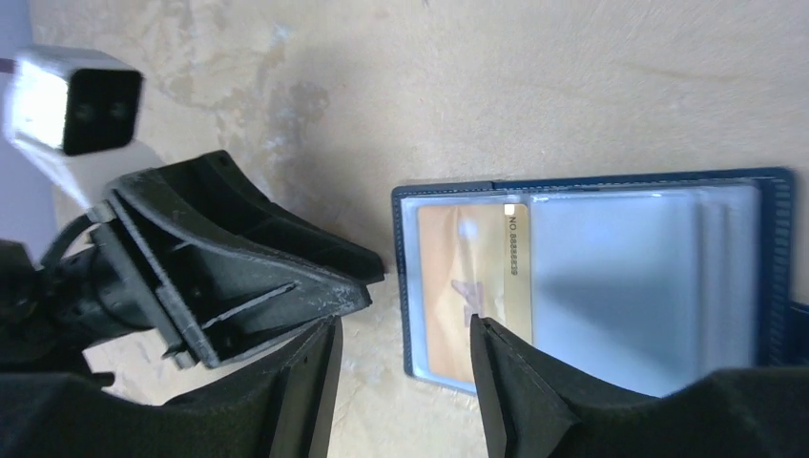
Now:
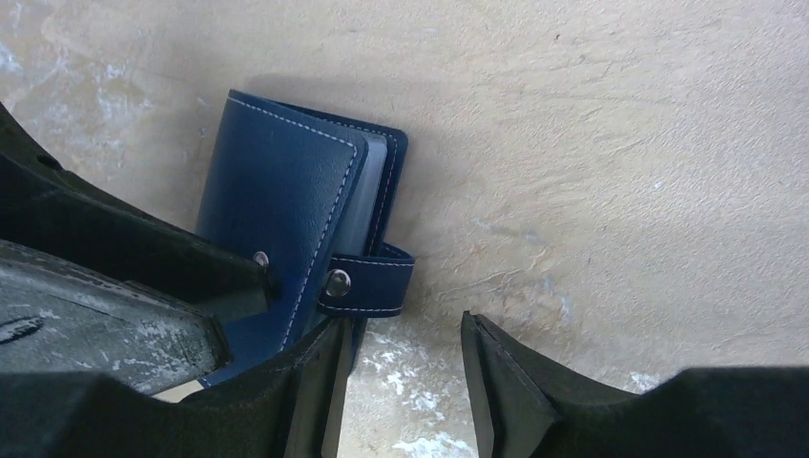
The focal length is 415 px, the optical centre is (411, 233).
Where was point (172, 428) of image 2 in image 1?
on the gripper
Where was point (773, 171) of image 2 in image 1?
out of view
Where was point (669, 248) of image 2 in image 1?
out of view
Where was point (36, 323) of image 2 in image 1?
out of view
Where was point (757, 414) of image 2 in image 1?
on the gripper
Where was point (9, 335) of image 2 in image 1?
out of view
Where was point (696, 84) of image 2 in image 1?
out of view
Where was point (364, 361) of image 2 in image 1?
out of view
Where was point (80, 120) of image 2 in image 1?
hidden
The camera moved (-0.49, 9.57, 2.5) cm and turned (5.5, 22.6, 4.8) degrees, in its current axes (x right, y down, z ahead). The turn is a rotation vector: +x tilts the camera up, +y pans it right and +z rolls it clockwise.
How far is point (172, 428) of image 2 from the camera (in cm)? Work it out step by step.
In image 1: it moves with the camera, so can't triangulate
Depth by eye ≈ 4.4 cm
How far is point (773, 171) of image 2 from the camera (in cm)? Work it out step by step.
In image 1: out of view, so can't triangulate
Depth by eye ≈ 13.2 cm
